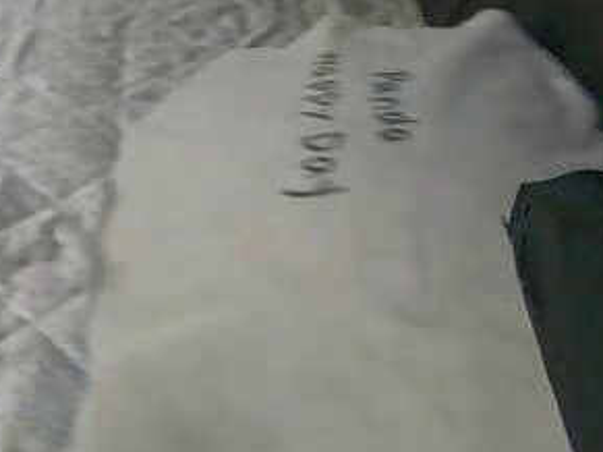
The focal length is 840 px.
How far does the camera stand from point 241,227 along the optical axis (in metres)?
0.45

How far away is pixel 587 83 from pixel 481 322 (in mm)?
268

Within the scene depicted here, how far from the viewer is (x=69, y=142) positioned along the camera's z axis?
753 millimetres

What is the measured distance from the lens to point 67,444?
0.52 m

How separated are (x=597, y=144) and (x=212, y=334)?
0.867 ft

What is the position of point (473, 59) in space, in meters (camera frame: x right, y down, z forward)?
(0.110, -0.110, 0.564)

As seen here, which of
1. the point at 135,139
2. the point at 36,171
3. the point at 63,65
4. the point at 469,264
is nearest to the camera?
the point at 469,264

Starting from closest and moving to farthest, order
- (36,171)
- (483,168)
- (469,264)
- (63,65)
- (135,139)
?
1. (469,264)
2. (483,168)
3. (135,139)
4. (36,171)
5. (63,65)

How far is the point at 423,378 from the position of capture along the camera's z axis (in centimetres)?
35.9

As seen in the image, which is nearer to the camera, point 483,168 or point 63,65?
point 483,168

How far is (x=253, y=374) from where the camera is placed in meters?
0.38

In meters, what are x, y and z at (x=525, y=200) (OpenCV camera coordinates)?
(0.027, -0.003, 0.110)

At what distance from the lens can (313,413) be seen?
1.174ft

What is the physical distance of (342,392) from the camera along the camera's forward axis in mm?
361

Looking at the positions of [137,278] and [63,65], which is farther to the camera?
[63,65]

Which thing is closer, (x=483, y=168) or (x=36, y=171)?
(x=483, y=168)

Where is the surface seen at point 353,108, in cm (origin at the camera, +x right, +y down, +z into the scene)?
(3.0, -7.0, 50.9)

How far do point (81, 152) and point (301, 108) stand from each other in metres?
0.30

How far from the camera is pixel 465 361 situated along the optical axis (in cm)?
36.4

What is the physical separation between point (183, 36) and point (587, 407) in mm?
855

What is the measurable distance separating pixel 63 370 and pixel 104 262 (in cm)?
9.3

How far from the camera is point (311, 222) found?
17.15 inches

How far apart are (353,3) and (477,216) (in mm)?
601
